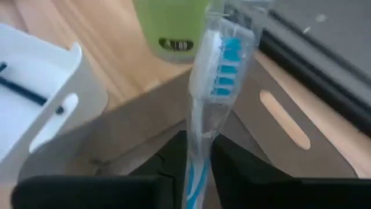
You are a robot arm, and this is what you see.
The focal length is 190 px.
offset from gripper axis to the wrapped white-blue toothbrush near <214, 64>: Right: 0.003 m; up: 0.043 m
